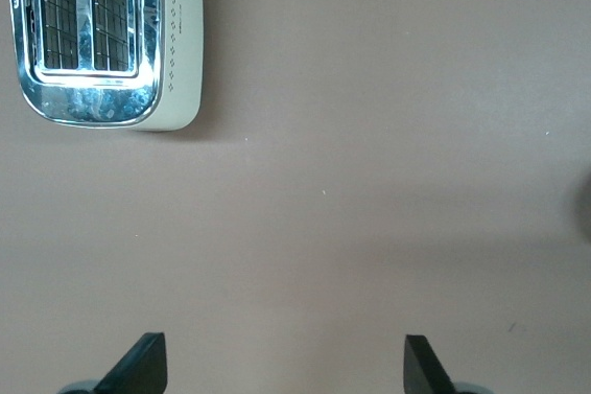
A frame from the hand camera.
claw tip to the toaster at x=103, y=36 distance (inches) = 16.5
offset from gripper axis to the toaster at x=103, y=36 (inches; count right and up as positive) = -8.3, 8.7
